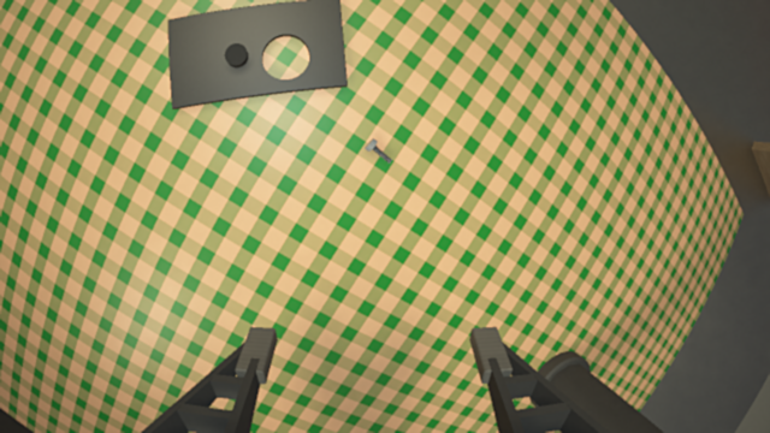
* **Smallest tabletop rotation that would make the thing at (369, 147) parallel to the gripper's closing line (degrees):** 40 degrees
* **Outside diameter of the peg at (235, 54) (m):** 0.019 meters
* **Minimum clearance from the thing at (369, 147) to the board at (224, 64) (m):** 0.050 meters
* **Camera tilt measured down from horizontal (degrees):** 73 degrees
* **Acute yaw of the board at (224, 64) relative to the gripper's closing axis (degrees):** 6 degrees
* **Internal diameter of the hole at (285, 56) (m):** 0.040 meters
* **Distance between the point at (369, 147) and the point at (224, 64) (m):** 0.143 meters
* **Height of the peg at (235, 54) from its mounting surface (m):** 0.010 meters
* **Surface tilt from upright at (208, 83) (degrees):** 90 degrees
